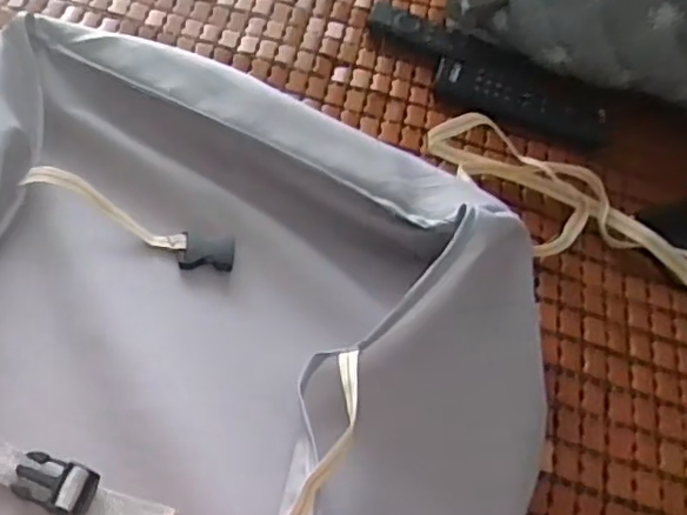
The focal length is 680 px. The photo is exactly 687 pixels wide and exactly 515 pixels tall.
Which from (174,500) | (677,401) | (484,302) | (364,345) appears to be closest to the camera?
(174,500)

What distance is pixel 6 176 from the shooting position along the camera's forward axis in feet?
1.516

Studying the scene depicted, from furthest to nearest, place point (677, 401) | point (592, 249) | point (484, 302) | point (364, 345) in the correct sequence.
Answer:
1. point (592, 249)
2. point (677, 401)
3. point (484, 302)
4. point (364, 345)

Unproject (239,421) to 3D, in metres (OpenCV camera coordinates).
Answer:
(-0.069, 0.108, 0.438)

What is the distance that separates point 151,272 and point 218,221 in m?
0.071

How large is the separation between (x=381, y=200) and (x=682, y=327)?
28.0cm

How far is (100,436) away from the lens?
1.309 feet

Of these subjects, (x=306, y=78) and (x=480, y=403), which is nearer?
(x=480, y=403)

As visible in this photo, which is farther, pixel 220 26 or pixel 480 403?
pixel 220 26

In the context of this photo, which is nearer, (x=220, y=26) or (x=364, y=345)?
(x=364, y=345)

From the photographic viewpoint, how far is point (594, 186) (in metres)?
0.662

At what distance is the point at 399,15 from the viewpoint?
2.384ft

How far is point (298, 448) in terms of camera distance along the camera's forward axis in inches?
16.93

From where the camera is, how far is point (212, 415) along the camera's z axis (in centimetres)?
43.7

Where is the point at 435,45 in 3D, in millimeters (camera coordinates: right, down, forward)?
(79, -202, 711)

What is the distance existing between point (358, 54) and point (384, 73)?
0.032 metres

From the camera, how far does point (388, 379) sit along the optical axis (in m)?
0.466

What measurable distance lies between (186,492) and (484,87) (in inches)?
18.66

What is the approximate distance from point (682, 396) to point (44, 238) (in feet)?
1.626

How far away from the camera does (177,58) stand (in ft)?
1.808

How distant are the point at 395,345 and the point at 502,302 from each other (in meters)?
0.097

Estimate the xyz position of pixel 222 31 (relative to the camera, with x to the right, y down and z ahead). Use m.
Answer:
(-0.121, -0.220, 0.671)

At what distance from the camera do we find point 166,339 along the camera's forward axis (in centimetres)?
45.8
